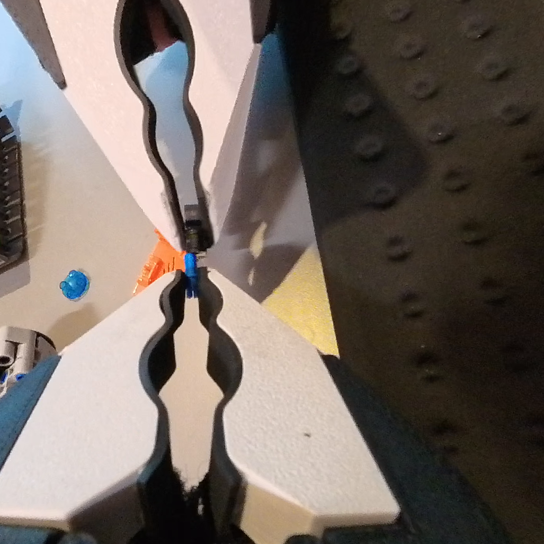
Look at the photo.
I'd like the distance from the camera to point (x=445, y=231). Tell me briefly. Roughly 163 mm.
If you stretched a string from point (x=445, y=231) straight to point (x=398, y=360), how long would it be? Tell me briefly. It's about 48 mm.
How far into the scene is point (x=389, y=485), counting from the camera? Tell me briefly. Estimated at 68 mm.
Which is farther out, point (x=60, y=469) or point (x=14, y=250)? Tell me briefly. Point (x=14, y=250) is deeper.
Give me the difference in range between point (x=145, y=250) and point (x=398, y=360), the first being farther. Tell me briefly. Depth difference is 68 mm.
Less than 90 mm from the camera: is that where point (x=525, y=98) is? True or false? False
